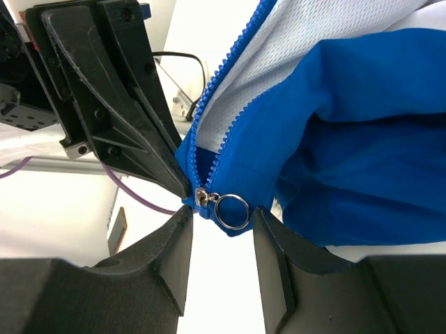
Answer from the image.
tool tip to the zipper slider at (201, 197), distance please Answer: Around 1.6 cm
